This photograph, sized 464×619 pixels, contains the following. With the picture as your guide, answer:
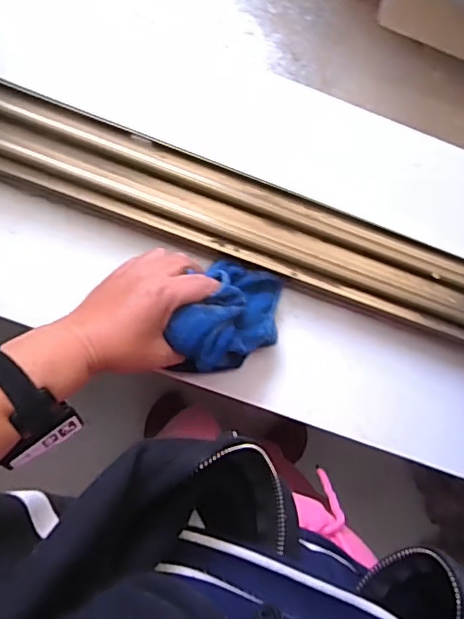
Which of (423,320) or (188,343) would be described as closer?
(188,343)

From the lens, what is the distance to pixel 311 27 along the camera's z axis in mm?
1457

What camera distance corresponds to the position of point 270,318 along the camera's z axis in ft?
1.844

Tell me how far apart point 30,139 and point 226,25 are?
1007 mm

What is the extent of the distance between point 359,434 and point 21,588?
46.1 centimetres

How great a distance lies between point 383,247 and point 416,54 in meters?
1.014

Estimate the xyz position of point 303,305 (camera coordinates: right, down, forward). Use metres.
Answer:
(0.075, -0.003, 0.592)

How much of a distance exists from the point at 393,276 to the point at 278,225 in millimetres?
132

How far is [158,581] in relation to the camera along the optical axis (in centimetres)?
20.1

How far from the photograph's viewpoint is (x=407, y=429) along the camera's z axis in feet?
1.973

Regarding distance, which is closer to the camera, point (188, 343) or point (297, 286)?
point (188, 343)

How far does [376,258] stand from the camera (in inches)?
23.48

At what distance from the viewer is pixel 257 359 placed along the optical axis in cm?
57.9

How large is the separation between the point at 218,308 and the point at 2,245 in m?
0.240

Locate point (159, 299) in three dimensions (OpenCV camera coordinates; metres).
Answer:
(-0.060, -0.007, 0.483)

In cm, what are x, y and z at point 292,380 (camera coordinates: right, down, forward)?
(6.4, 7.5, 58.9)

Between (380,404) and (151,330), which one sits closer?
(151,330)

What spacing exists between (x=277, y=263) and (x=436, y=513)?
1018 mm

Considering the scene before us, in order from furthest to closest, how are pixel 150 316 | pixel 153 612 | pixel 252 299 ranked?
pixel 252 299
pixel 150 316
pixel 153 612

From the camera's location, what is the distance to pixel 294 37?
1.469m

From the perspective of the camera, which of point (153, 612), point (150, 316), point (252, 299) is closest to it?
point (153, 612)

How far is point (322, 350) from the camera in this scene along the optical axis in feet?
1.981

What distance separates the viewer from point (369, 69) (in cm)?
144.5
